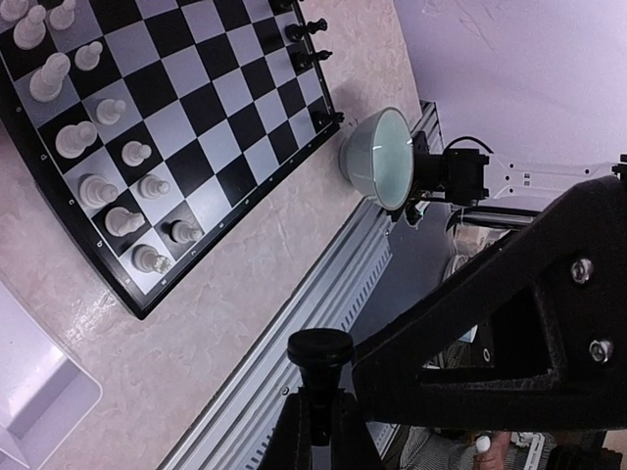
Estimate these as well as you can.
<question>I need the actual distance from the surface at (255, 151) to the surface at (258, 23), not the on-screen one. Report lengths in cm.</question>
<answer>Roughly 11.4 centimetres in a straight line.</answer>
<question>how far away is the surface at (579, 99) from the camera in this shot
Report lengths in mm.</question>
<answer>The surface at (579, 99) sits about 492 millimetres away.</answer>
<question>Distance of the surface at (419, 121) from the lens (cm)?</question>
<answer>Its depth is about 61.4 centimetres.</answer>
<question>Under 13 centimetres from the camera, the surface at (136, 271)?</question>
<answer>No</answer>
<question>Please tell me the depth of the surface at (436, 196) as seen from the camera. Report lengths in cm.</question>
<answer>The depth is 54.8 centimetres.</answer>
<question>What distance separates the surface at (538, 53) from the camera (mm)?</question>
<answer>485 millimetres from the camera.</answer>
